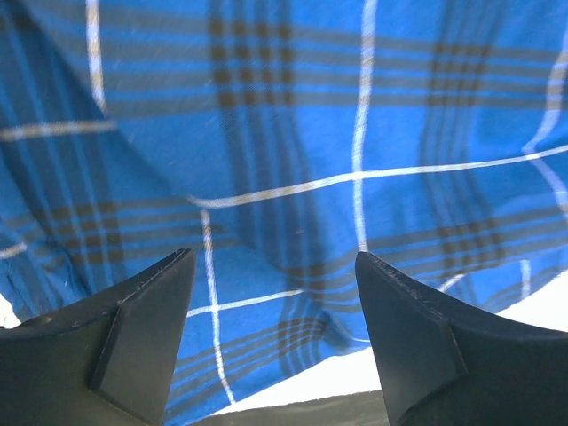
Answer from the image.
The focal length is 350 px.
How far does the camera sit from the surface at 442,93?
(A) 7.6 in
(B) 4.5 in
A
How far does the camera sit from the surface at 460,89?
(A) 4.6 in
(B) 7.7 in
B
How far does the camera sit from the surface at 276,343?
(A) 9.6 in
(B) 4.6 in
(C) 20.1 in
A
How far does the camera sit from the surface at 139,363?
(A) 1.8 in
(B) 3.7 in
B
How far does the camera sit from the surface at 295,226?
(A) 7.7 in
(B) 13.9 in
A
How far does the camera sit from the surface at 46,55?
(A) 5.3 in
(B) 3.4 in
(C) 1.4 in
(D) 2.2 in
A
